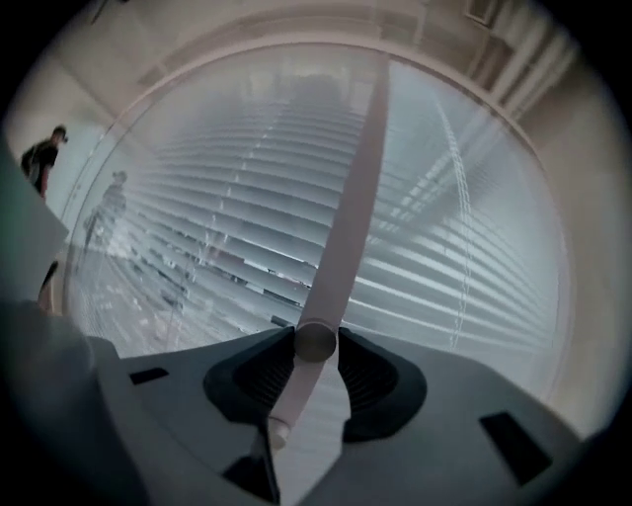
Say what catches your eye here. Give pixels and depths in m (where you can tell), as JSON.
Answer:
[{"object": "person", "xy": [44, 158]}, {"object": "pale round knob", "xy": [316, 337], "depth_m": 0.093}]

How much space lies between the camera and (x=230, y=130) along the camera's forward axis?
18.6 cm

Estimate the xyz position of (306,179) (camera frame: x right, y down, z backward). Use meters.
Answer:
(-0.011, -0.084, -0.157)

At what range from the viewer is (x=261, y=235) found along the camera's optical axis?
147 mm

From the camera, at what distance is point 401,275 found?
0.431 ft

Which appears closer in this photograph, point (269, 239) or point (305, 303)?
point (305, 303)

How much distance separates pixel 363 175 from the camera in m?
0.125

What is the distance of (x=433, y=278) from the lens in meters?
0.130

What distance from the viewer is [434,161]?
16.0 centimetres

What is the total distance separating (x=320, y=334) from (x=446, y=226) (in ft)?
0.586

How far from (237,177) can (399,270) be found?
215 millimetres

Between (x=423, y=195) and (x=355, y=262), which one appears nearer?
(x=355, y=262)

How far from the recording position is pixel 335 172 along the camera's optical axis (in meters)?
0.158

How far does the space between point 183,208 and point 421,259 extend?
0.300 m

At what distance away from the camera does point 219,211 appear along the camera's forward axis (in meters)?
0.156

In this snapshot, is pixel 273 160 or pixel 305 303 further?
pixel 273 160

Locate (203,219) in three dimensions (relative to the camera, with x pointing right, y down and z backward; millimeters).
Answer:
(-138, -43, -156)

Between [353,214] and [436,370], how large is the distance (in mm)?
195
